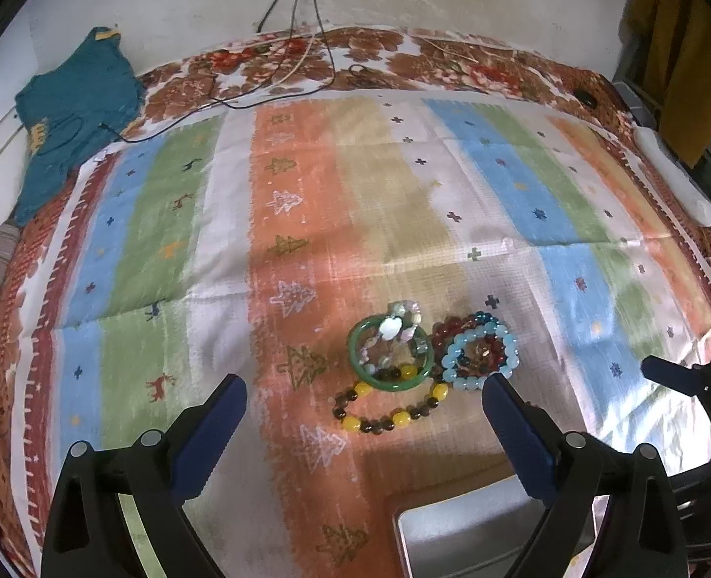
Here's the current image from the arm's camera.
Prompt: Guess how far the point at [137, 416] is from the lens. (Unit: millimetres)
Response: 204 mm or so.

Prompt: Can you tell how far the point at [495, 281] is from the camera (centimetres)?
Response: About 29.0 cm from the camera.

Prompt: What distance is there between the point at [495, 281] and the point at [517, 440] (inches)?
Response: About 9.5 in apart.

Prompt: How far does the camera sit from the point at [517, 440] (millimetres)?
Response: 76 mm from the camera.

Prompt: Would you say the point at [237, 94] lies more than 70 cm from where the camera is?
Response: No

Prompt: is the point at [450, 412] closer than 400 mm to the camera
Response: Yes

